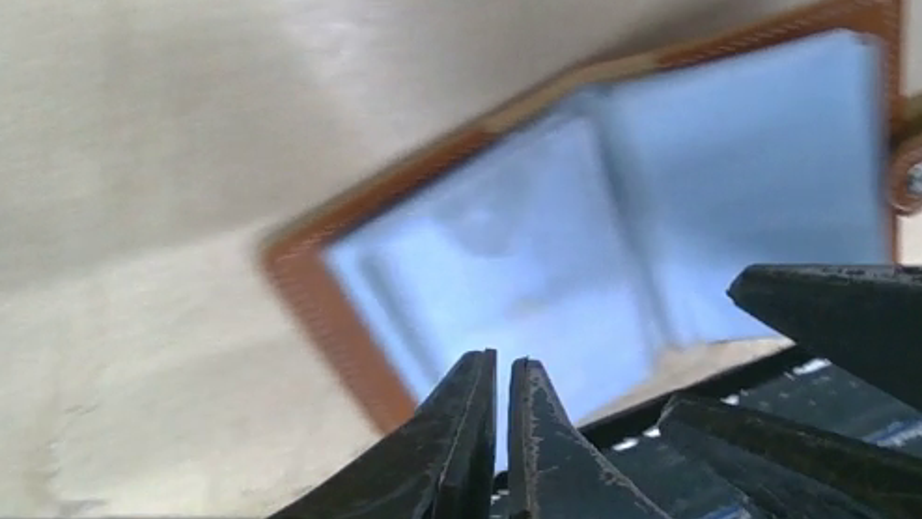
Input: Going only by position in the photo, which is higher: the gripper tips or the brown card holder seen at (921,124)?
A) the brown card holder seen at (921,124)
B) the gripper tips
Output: A
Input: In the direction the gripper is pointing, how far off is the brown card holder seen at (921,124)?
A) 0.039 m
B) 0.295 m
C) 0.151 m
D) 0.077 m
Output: D
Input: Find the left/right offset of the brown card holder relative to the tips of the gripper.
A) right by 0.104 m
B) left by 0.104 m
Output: A
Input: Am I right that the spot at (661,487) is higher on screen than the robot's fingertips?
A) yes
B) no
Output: B
